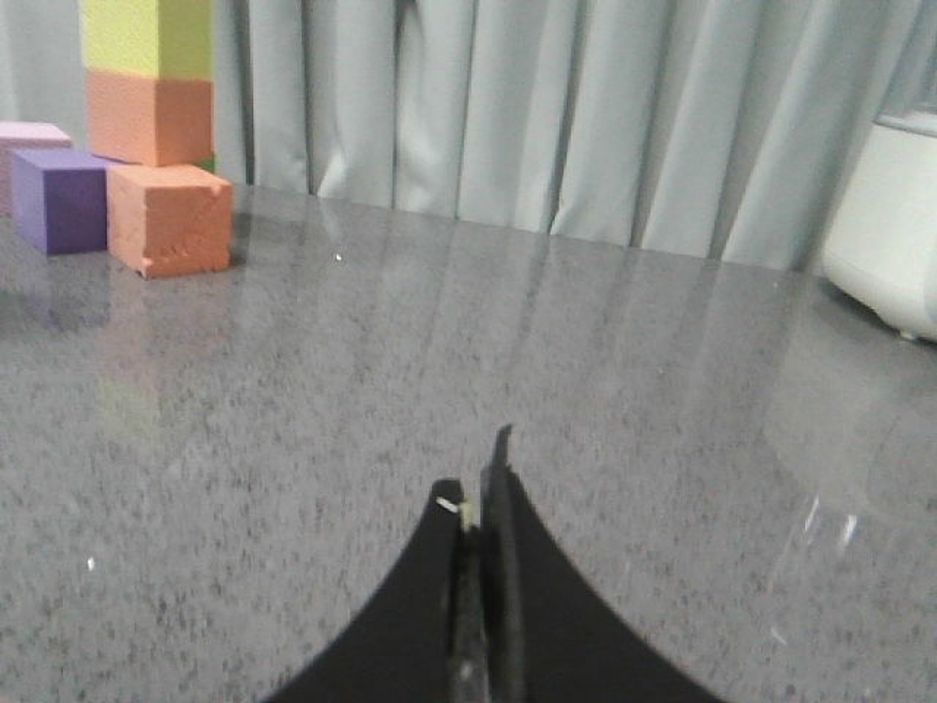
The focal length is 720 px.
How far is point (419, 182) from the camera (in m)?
0.765
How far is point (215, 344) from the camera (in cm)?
40.5
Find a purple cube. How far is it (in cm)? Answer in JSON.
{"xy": [60, 196], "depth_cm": 48.2}
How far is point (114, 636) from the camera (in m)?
0.216
